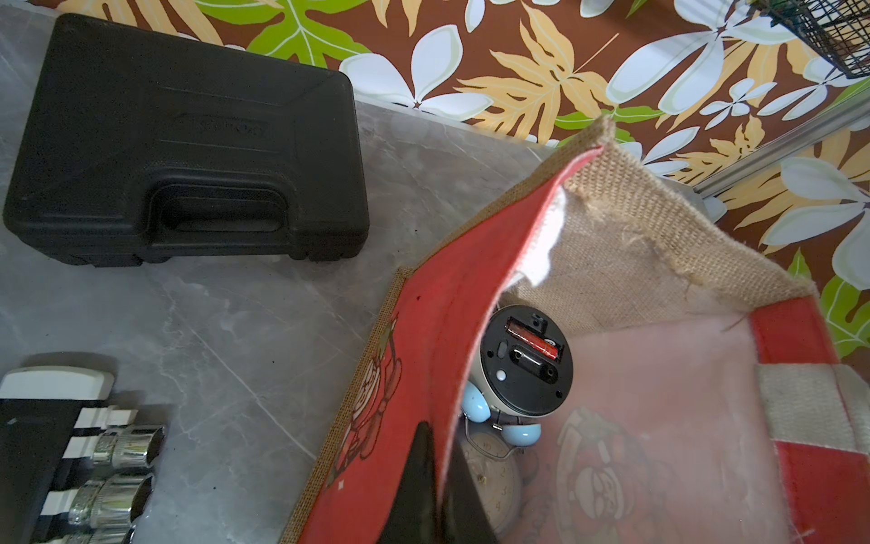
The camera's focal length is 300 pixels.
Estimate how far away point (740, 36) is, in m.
0.416
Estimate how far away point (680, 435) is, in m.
0.199
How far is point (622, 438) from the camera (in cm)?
22.6
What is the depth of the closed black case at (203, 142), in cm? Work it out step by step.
Real size ≈ 18.6 cm
Edge pixels: (178, 256), (224, 47)
Size in pixels = sqrt((224 - 178)^2 + (256 - 47)^2) = 214 px
Distance = focal length * real size / size in pixels = 300 * 18.6 / 214 = 26.1 cm
